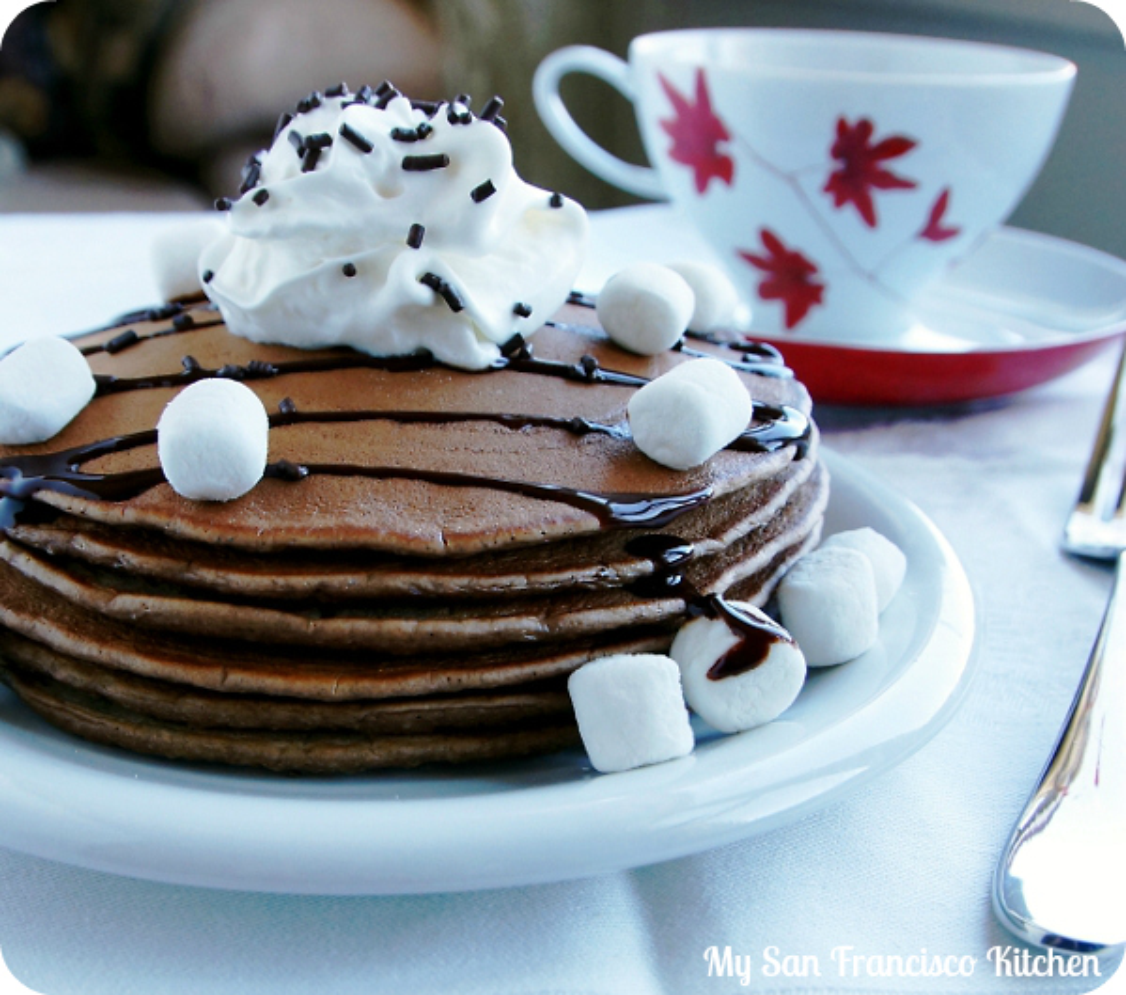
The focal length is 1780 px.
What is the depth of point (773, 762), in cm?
20.5
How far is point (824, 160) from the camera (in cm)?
34.5
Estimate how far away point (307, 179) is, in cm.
24.9
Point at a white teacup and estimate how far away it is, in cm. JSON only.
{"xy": [824, 157], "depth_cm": 34.4}
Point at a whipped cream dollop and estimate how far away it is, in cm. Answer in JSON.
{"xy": [391, 236], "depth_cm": 25.3}
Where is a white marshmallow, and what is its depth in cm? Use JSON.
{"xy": [737, 687], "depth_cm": 21.4}
